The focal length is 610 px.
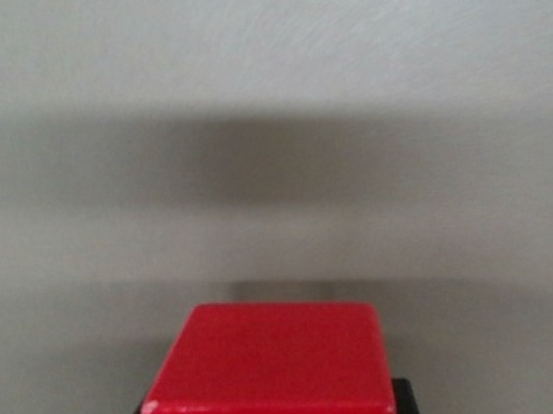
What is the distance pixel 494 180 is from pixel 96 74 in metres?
0.123

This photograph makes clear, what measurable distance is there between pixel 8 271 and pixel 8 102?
5.3 cm

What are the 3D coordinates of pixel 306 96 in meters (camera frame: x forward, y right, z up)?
(0.178, 0.009, 0.033)

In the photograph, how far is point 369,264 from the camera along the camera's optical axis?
19.0 centimetres

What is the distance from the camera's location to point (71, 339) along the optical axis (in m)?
0.201

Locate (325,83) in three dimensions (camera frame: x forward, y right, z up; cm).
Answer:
(17.7, 1.5, 3.6)

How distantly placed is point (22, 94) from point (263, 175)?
7.5cm

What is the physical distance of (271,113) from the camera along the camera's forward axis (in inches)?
7.08

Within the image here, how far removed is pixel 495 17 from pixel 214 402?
5.08 inches

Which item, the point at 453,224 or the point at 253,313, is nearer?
the point at 253,313

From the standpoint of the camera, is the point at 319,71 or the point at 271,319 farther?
the point at 319,71

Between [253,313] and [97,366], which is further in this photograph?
[97,366]

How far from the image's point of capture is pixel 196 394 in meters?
0.123

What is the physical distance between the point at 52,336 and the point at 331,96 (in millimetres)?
118

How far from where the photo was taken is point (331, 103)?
178 millimetres

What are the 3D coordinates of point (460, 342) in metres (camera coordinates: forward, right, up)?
(0.194, 0.060, -0.044)

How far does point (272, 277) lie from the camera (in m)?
0.192

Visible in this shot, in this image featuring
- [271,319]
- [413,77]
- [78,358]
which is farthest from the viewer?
[78,358]

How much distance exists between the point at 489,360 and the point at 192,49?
135 millimetres

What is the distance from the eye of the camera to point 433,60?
17.3 cm

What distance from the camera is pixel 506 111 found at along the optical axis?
0.176 metres

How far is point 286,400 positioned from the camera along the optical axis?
120 mm

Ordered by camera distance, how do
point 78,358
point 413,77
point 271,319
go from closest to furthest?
point 271,319, point 413,77, point 78,358
